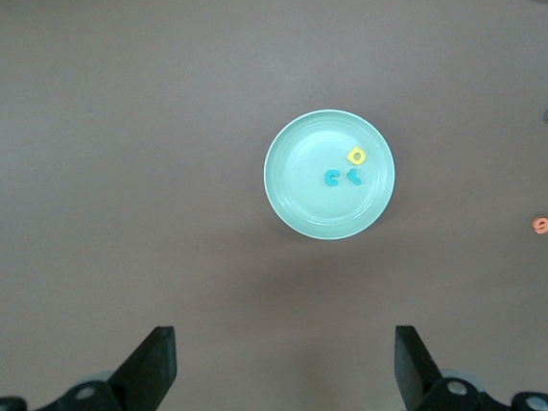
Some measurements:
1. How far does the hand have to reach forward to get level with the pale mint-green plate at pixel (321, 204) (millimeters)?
424 mm
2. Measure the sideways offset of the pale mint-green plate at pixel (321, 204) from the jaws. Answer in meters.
0.027 m right
